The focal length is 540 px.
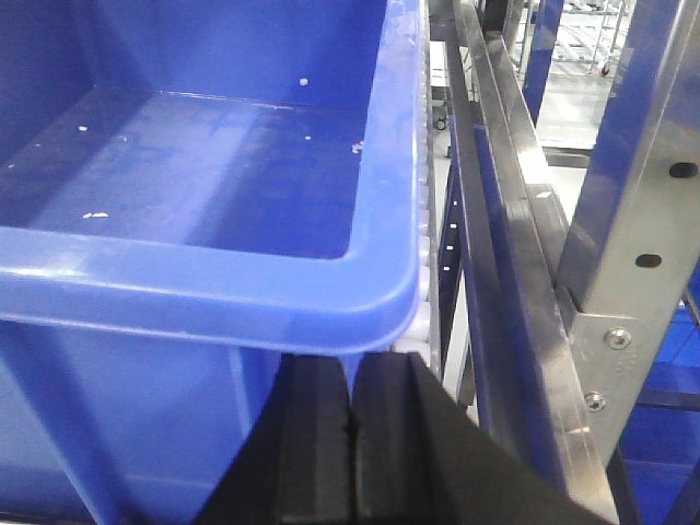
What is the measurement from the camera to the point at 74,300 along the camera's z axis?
0.109m

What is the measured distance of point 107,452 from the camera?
16.1 cm

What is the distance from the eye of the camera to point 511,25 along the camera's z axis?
0.845 m

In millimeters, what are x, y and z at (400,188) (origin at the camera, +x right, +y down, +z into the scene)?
(14, -15, 148)

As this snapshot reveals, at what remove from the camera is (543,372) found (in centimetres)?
29.1

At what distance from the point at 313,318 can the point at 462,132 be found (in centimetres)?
53.3

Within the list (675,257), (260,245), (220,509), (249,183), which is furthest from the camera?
(249,183)

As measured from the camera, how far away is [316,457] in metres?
0.081

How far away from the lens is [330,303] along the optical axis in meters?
0.108

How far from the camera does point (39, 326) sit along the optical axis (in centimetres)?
12.7

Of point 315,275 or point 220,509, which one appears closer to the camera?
point 220,509

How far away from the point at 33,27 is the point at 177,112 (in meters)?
0.140

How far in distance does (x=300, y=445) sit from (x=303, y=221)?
0.344m

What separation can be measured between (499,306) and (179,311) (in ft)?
1.002

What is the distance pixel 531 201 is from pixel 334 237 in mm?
159

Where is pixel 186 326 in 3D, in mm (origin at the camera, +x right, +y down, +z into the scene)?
(-33, 17, 110)

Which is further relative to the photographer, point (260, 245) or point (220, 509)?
point (260, 245)

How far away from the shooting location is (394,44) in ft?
0.805

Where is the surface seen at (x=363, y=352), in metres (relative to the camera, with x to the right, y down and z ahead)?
(0.003, 0.022, 0.111)

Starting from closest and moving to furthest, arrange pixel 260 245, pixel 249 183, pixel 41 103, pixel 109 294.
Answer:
pixel 109 294 < pixel 260 245 < pixel 249 183 < pixel 41 103

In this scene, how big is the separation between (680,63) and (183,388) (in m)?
0.238

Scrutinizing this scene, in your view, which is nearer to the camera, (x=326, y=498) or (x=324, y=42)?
(x=326, y=498)

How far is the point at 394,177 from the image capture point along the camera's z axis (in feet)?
0.501
